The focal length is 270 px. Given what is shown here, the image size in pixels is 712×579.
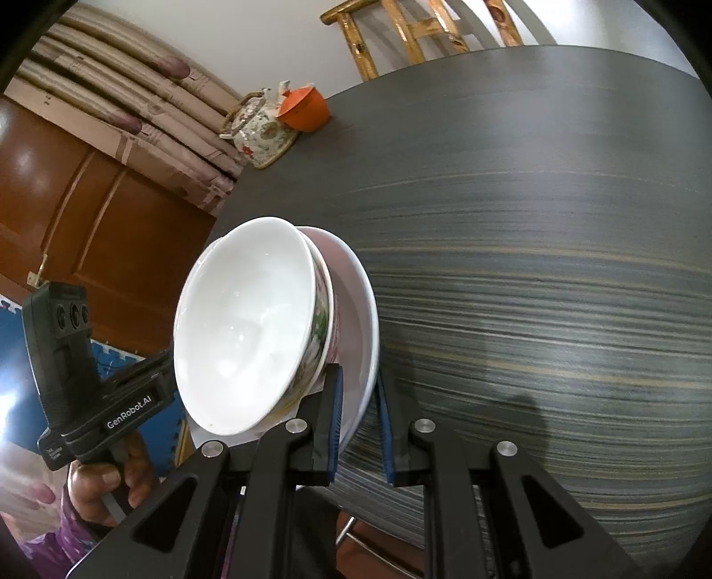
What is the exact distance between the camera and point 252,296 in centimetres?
15.5

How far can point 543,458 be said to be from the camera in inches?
4.13

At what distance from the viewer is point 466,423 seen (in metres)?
0.141

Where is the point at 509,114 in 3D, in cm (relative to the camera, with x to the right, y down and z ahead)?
(15.7, -18.8, 19.4)

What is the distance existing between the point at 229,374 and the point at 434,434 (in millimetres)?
120

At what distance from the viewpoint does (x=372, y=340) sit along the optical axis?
11.6 cm

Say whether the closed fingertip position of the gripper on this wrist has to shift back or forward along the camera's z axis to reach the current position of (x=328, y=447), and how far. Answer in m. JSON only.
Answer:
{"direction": "back", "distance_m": 0.058}

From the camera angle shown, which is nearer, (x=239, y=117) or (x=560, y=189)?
(x=560, y=189)

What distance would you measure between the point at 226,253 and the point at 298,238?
60 millimetres

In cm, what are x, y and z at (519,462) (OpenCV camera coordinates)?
(4.6, 4.5, 5.5)

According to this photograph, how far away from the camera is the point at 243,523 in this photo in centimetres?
4.0

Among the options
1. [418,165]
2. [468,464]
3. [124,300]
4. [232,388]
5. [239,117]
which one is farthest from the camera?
[124,300]

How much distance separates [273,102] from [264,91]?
0.036 m

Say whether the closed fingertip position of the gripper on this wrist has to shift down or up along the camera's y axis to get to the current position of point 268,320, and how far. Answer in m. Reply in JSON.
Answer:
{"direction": "up", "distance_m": 0.025}

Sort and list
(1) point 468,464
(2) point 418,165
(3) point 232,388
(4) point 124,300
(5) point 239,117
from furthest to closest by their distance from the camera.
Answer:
(4) point 124,300, (5) point 239,117, (2) point 418,165, (3) point 232,388, (1) point 468,464

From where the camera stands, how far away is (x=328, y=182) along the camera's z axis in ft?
1.024

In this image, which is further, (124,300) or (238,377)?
(124,300)

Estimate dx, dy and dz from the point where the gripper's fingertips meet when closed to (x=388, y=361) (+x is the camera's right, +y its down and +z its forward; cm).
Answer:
(2.3, 0.5, 5.6)

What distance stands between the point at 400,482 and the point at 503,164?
23.3 centimetres

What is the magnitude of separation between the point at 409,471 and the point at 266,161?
20.65 inches

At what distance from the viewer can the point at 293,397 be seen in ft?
0.335

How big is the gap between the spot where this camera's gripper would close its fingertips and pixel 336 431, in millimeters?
50

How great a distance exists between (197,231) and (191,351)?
3.211 ft

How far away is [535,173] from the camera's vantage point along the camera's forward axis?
163mm

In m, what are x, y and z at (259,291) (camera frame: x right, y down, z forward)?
(-0.056, -0.006, 0.153)

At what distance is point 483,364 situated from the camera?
0.148 m

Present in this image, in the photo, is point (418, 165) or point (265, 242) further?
point (418, 165)
